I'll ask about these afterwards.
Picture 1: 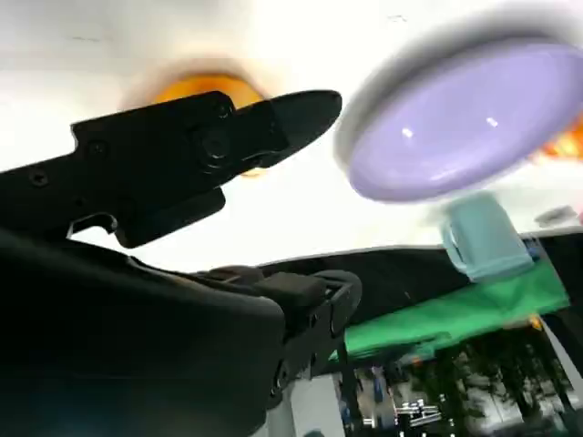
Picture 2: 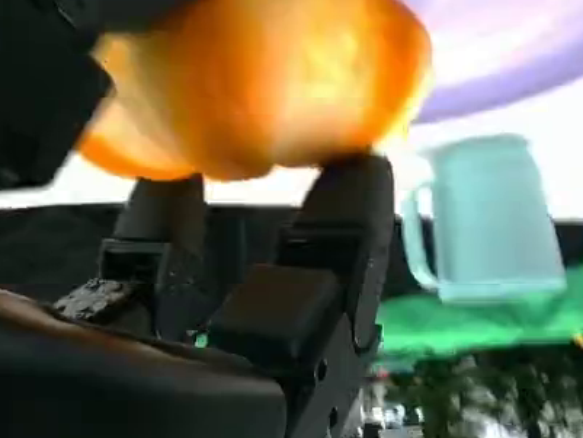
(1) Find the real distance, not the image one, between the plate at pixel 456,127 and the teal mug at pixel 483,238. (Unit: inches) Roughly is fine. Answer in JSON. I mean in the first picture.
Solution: {"value_in": 8}
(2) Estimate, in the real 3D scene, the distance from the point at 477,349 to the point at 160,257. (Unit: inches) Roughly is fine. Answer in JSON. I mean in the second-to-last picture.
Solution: {"value_in": 177}
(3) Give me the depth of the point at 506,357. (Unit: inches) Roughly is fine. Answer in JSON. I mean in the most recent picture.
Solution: {"value_in": 165}
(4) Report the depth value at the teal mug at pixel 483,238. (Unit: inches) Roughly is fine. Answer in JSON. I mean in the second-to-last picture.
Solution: {"value_in": 18}
